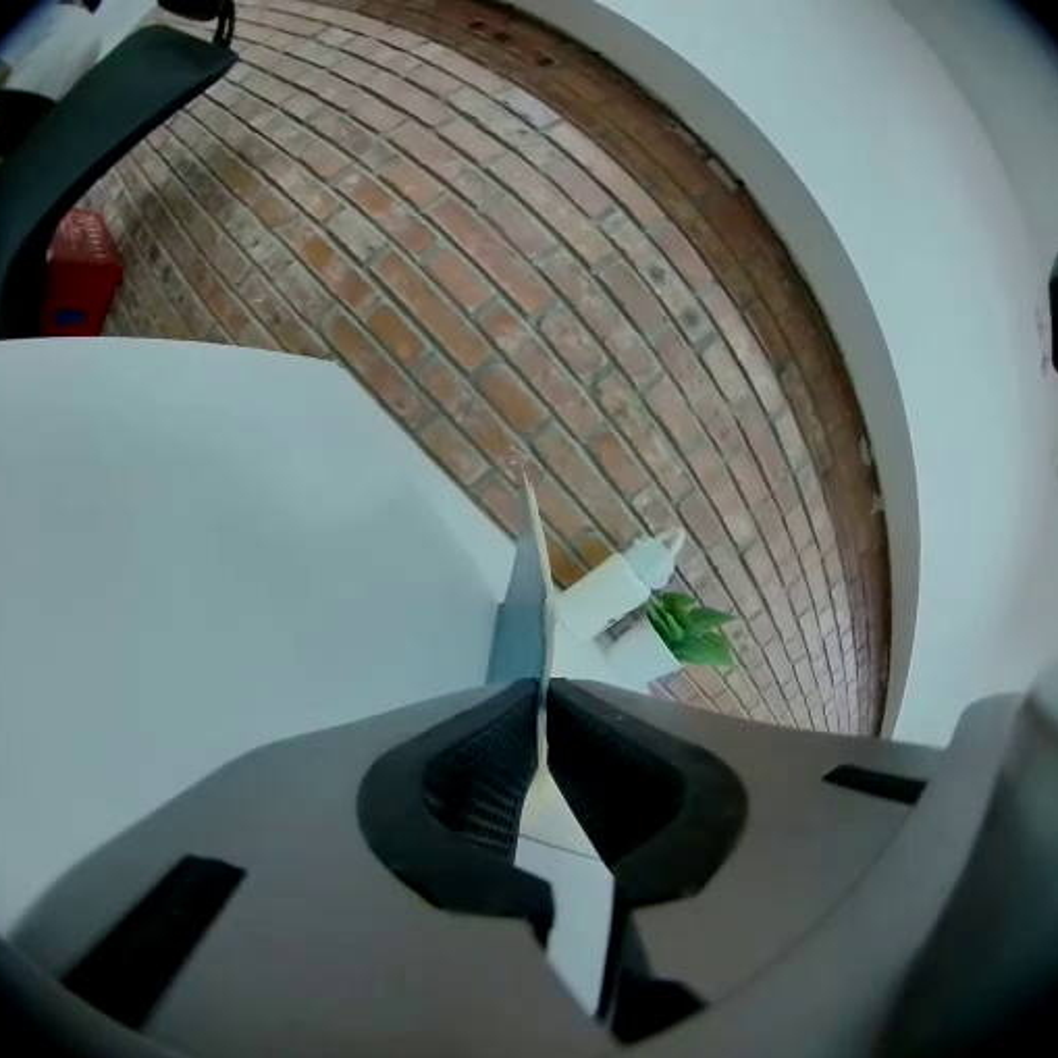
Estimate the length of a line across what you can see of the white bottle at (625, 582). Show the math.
True size ≈ 8.3 cm
Endpoints: (608, 557), (640, 603)
Apparent size = √((640 − 608)² + (603 − 557)²) = 56 px
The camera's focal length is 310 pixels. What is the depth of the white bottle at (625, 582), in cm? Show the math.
Distance from the camera = focal length × true size ÷ apparent size = 310 × 8.3 ÷ 56 = 45.9 cm
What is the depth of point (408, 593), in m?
0.24
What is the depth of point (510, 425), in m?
0.47
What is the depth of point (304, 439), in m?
0.25
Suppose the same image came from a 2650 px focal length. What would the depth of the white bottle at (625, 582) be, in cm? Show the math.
Distance from the camera = focal length × true size ÷ apparent size = 2650 × 8.3 ÷ 56 = 392.8 cm
